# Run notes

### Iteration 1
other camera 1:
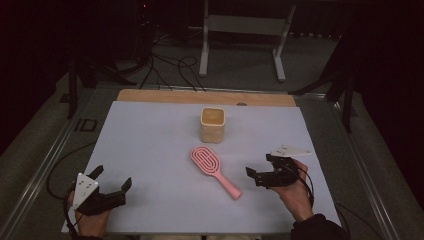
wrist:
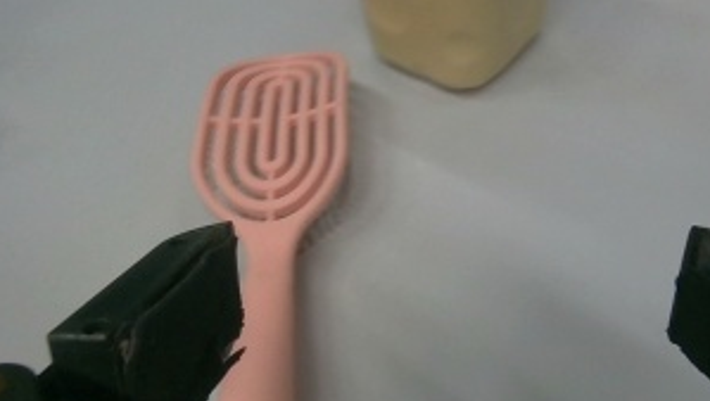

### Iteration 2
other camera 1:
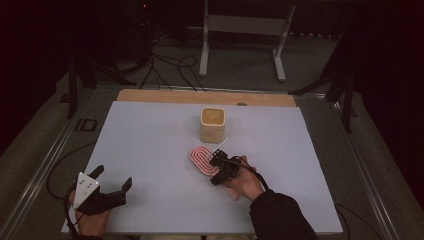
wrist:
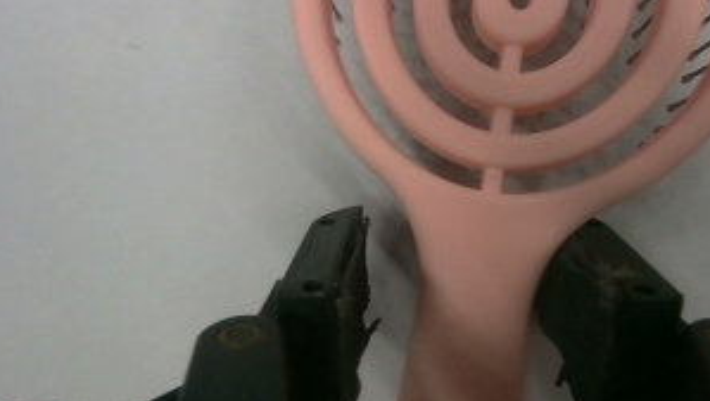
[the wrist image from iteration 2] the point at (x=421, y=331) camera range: 8 cm
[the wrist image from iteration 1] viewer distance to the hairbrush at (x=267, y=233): 22 cm
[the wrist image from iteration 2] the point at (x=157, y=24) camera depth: 12 cm
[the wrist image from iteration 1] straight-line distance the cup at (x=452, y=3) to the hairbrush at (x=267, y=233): 13 cm
